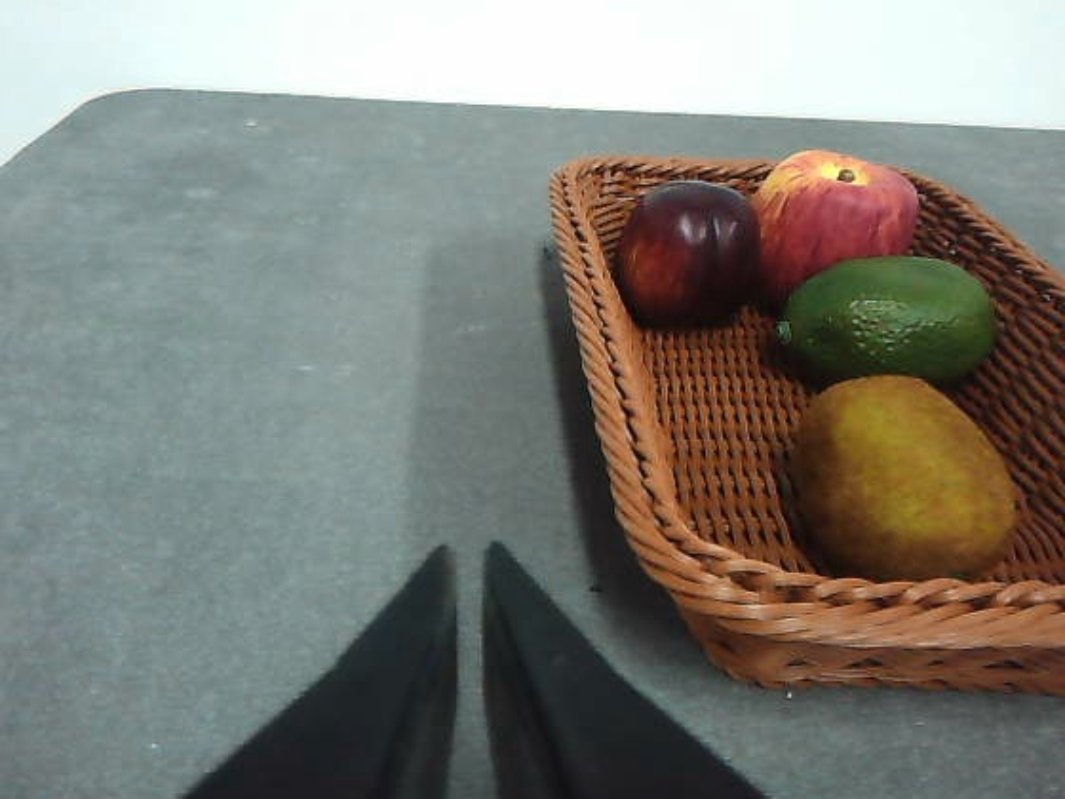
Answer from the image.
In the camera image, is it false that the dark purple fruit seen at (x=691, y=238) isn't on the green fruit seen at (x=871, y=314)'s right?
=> no
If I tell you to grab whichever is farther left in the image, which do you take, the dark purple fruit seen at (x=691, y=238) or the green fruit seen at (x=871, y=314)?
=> the dark purple fruit
